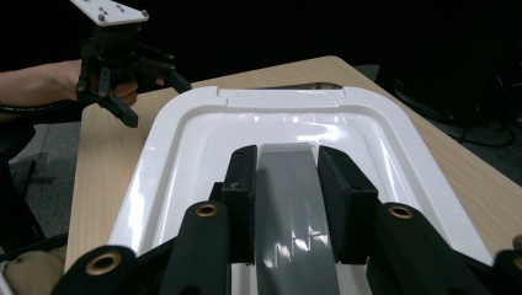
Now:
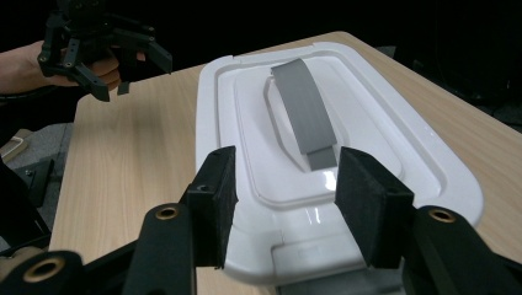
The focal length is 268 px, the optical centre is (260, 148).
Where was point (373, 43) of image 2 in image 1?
[359, 61]
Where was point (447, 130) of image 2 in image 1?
hidden
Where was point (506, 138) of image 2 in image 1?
[474, 166]
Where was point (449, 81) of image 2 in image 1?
[427, 101]
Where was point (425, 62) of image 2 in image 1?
[405, 82]
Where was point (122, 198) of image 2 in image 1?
hidden
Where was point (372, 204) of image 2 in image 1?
on the gripper
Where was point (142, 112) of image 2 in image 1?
[148, 125]
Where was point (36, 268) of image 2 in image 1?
on the gripper
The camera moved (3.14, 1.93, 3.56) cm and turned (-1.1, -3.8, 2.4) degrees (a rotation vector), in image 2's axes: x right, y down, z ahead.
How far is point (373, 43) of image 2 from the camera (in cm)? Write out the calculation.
In image 1: (359, 61)
Lens distortion: small
Corrected for the turn = (359, 61) rotated by (1.1, 3.8, -2.4) degrees = (376, 48)
Shift in y = 48 - 43 = 5 px, too small to triangulate
Depth ≈ 154.9 cm
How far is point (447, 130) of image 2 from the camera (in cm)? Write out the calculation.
In image 1: hidden, so can't triangulate
Depth ≈ 37.6 cm
